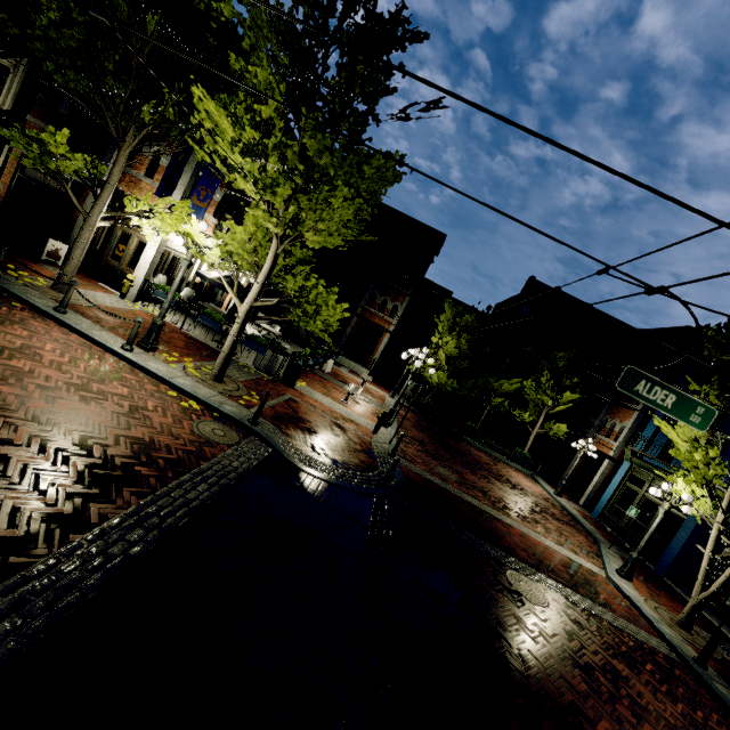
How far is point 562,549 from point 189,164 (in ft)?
60.7

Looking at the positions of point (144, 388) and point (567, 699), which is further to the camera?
point (144, 388)

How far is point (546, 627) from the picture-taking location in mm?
6930

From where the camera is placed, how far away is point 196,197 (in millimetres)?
13305

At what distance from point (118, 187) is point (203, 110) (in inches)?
292

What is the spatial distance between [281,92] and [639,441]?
68.1ft

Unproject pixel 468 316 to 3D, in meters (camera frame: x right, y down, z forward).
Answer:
(6.46, -3.03, 22.84)

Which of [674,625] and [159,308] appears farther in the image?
[159,308]

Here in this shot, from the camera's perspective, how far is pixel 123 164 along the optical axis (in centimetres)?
1041

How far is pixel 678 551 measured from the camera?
1459cm

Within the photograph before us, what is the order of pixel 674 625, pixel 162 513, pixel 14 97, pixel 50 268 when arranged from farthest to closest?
pixel 14 97 → pixel 50 268 → pixel 674 625 → pixel 162 513

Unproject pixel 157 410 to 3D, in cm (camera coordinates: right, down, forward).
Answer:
(-414, 90, 730)

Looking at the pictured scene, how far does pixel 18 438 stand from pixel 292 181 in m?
6.62

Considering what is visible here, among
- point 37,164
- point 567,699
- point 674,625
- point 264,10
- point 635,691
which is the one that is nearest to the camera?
point 567,699

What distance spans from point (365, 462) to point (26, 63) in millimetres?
18637

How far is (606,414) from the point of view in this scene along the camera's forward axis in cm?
2420

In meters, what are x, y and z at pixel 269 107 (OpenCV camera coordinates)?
(-1.75, -4.73, 6.71)

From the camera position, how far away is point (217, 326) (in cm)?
1302

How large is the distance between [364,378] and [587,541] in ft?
43.6

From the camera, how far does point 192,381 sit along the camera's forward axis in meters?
9.23

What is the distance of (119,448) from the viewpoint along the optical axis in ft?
18.3

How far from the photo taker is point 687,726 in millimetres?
6223

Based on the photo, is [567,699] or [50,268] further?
[50,268]
